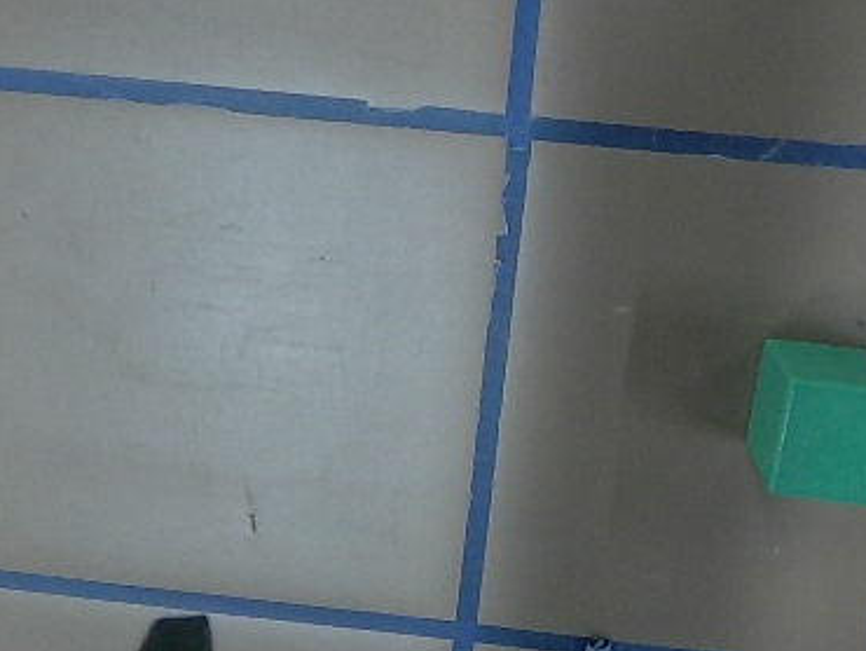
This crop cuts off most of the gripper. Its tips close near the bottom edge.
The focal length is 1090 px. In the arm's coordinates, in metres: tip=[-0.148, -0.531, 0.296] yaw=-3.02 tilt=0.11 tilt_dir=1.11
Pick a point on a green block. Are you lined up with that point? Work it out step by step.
Green block: at (832, 410)
Going straight down, the gripper lands at: (528, 233)
Error right in the picture: about 0.115 m
Error up in the picture: about -0.060 m
Picture right, in the arm's axes = (cos(yaw), sin(yaw)) = (cos(-3.02), sin(-3.02)) = (-0.993, -0.121)
Picture up, in the arm's axes = (-sin(yaw), cos(yaw)) = (0.121, -0.993)
Move = error right * picture right + error up * picture up = 0.115 * (-0.993, -0.121) + (-0.060) * (0.121, -0.993) = (-0.121, 0.046) m
Goal = tip + move = (-0.148, -0.531) + (-0.121, 0.046) = (-0.269, -0.485) m
Distance to move = sqrt((-0.121)^2 + 0.046^2) = 0.129 m
Lined up (within 0.02 m)? 0.129 >= 0.02, so no
